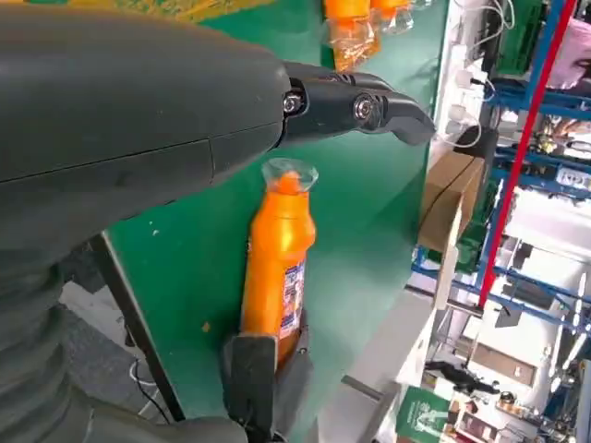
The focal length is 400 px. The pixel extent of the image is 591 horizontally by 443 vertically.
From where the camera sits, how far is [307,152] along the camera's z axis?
1.695 ft

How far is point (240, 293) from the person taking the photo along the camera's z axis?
49.8 centimetres

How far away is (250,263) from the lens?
0.462 meters

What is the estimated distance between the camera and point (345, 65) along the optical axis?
516 mm

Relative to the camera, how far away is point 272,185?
44.1 centimetres

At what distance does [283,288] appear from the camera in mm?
457

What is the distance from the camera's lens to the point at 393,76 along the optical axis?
2.119ft

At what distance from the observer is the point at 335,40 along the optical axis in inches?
18.18
